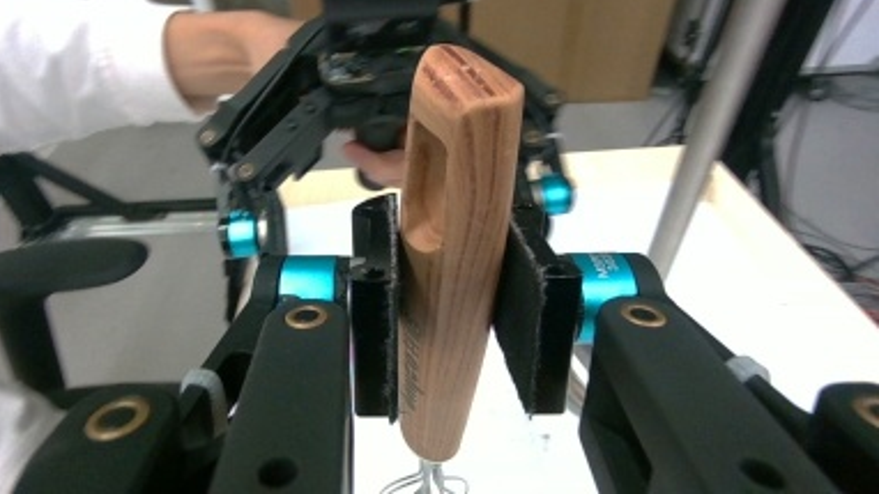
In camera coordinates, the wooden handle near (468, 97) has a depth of 2.8 inches.
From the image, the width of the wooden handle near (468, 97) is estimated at 0.6 inches.
